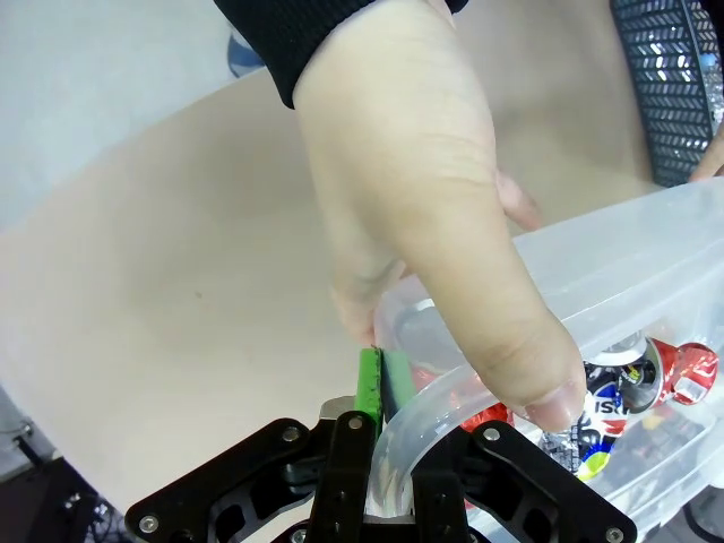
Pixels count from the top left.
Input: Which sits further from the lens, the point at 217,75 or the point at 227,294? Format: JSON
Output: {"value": "point at 227,294"}
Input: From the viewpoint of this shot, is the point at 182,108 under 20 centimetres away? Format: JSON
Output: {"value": false}
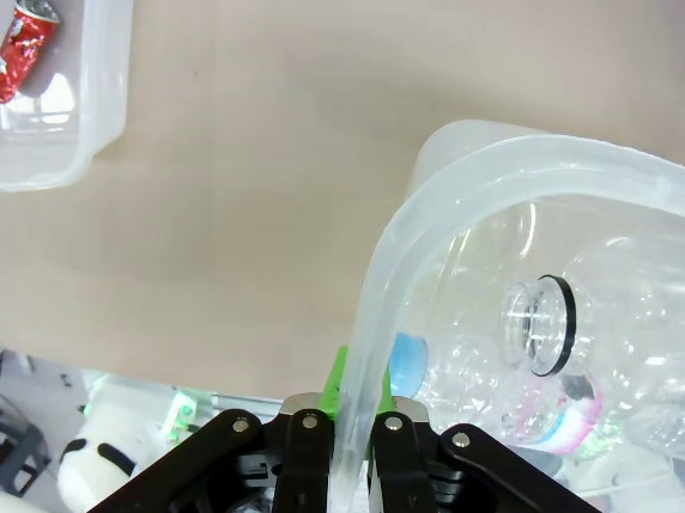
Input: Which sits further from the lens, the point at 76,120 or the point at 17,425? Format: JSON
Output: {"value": "point at 17,425"}
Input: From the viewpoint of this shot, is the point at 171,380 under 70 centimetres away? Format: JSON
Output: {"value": true}
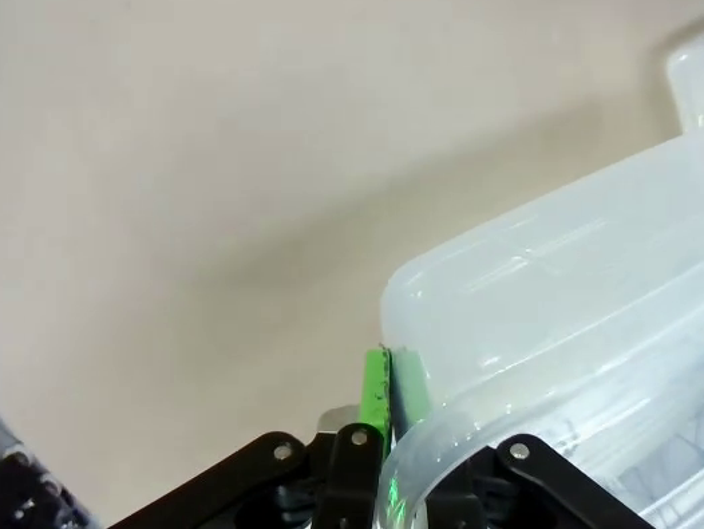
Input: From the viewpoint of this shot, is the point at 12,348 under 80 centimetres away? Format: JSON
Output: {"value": true}
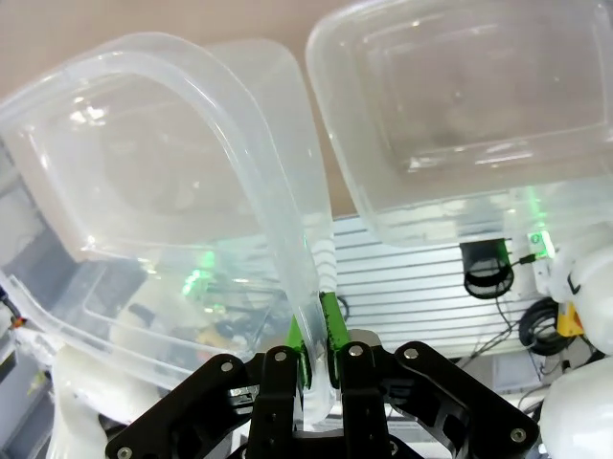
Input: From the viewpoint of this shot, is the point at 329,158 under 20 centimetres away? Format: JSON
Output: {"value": false}
